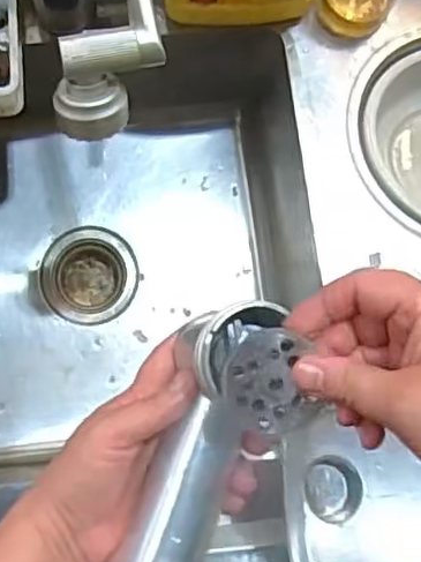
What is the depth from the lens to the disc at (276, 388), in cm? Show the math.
Opposite edges: (271, 327), (271, 435)
Real span across the line of sight ≈ 5.3 cm
Span in the image = 435 - 327 = 108 px
Focal length ≈ 690 px
Depth = focal length × real span / span in the image = 690 × 5.3 / 108 = 33.9 cm
